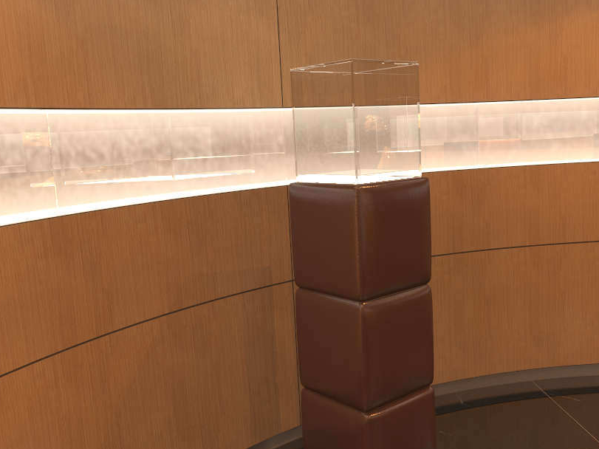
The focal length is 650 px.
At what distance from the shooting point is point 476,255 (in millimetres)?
4080

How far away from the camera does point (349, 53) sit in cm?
361

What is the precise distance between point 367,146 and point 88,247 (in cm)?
119

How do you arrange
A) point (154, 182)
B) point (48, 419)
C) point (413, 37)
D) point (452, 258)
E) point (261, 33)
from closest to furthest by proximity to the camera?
point (48, 419) < point (154, 182) < point (261, 33) < point (413, 37) < point (452, 258)

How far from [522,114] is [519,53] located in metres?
0.37

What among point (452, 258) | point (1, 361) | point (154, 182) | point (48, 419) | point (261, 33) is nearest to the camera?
point (1, 361)

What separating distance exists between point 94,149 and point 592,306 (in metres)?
3.27

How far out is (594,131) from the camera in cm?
408

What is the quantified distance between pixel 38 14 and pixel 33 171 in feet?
1.88

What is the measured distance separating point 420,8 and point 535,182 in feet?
4.26

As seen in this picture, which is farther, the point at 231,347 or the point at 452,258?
the point at 452,258

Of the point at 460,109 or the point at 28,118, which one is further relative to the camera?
the point at 460,109

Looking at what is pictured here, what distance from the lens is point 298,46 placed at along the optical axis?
3436 mm

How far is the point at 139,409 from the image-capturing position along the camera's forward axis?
2.90m

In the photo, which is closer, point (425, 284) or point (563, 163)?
point (425, 284)

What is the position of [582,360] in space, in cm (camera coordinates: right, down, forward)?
(189, 91, 428)

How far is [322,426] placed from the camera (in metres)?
2.99

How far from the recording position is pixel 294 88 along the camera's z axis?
2899mm

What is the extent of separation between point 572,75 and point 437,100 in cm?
91

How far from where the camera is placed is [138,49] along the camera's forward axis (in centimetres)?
282

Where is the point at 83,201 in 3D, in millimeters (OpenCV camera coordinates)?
(-853, -89, 2632)

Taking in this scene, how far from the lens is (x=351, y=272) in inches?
106

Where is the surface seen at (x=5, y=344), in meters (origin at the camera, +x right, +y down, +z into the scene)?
(-1.03, 0.42, 2.33)
